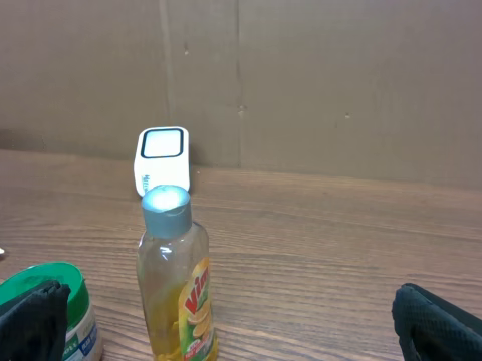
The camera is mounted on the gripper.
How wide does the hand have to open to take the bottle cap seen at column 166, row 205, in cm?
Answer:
2.9 centimetres
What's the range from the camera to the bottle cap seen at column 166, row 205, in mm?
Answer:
203 millimetres
